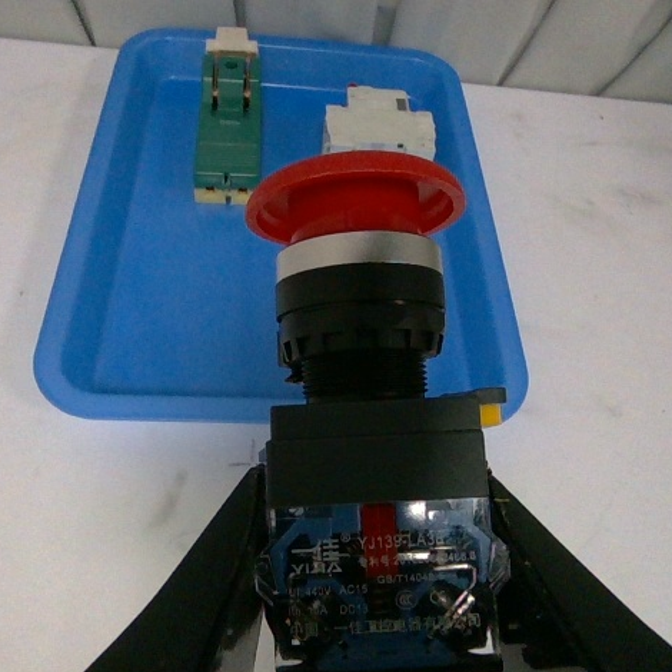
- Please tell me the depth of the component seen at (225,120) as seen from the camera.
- 38.7 cm
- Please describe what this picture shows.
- A gripper holds a black switch with a red mushroom-shaped button in front of a blue tray that contains a green component and a white component on a pale surface.
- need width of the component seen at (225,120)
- 4.2 cm
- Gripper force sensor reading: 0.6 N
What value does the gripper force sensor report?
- 0.6 N
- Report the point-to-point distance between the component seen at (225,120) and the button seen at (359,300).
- 34.5 cm
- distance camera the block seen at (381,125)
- 39.2 cm
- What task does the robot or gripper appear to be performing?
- It appears to be moving the held electrical part to or from the tray.
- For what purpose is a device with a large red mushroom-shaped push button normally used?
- Stopping a machine in an emergency.
